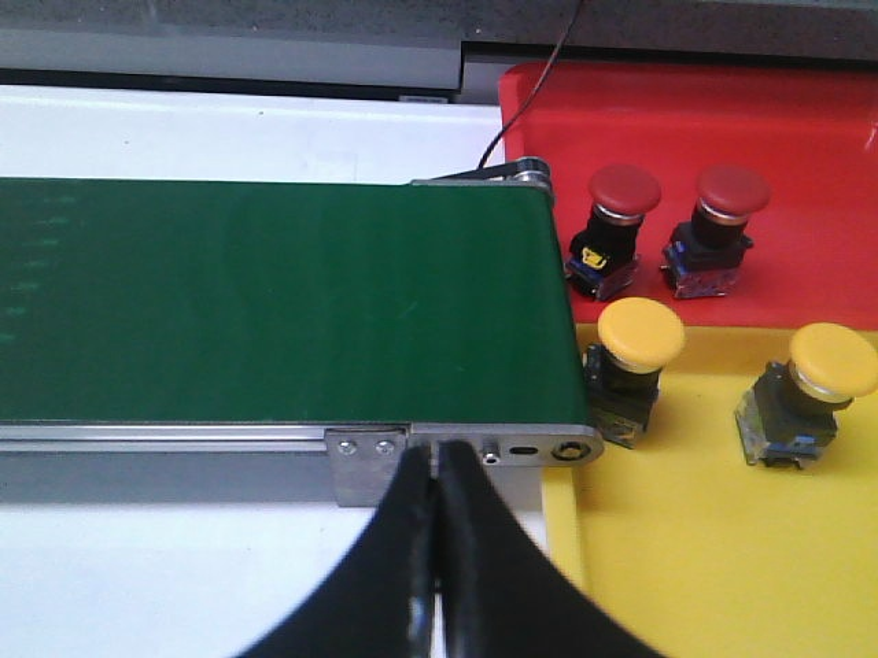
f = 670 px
How far should the jaws open to grab the yellow cap seen at (641,332)?
36 millimetres
Looking at this photo, what's the depth of the red button seen at (623,188)?
356 millimetres
Estimate the real-world distance between the yellow button seen at (837,359) and the red tray seen at (803,126).
311 millimetres
How wide is the red button seen at (623,188), so I know how far to open the claw?
36 millimetres
Which is nearer in depth, the red tray seen at (803,126) or the yellow button seen at (837,359)?
the yellow button
